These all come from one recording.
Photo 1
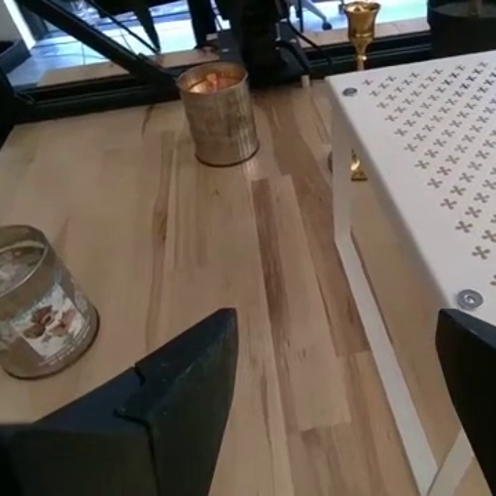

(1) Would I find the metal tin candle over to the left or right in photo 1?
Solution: Left.
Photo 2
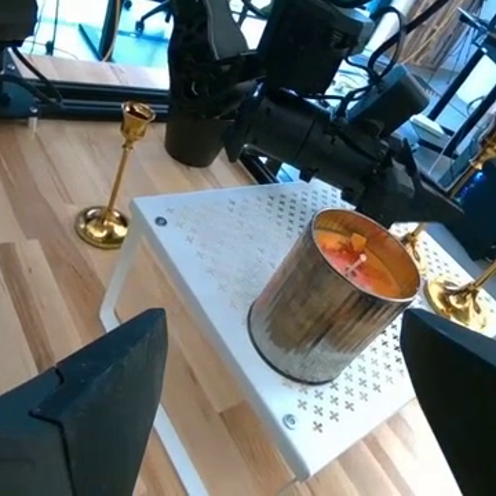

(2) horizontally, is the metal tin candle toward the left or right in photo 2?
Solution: Right.
